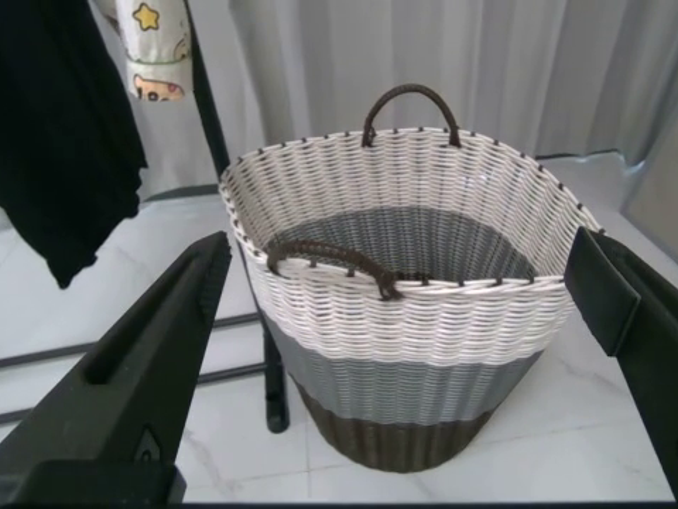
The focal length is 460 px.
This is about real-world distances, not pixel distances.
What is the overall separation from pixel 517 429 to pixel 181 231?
3.292 ft

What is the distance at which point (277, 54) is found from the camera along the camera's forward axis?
47.82 inches

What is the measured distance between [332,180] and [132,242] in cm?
78.0

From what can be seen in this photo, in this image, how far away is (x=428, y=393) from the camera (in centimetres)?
58.0

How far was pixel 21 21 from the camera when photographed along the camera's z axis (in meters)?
0.557

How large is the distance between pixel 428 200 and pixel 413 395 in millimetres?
328

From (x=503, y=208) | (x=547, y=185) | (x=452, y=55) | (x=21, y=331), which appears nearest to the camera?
(x=547, y=185)

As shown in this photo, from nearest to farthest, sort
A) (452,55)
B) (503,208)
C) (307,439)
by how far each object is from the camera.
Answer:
(503,208)
(307,439)
(452,55)

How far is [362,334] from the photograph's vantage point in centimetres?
52.1

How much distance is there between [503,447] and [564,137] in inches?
44.45

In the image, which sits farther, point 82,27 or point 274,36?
point 274,36

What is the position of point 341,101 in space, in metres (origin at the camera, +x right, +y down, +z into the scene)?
(0.008, -0.443, 1.319)

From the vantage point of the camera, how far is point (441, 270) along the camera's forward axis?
0.838 meters

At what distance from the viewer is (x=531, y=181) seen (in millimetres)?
609

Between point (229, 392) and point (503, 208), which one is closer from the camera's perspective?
point (503, 208)

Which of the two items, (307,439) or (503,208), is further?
(307,439)

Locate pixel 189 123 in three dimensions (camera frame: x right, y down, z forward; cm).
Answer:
(-43.6, -38.5, 136.5)

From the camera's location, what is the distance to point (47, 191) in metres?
0.630

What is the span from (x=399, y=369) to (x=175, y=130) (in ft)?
3.628

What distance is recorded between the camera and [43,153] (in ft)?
2.030

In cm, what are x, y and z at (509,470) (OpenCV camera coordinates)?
(28.5, 36.0, 74.1)

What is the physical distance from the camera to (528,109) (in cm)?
136.0

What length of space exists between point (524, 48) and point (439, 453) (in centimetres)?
110.0
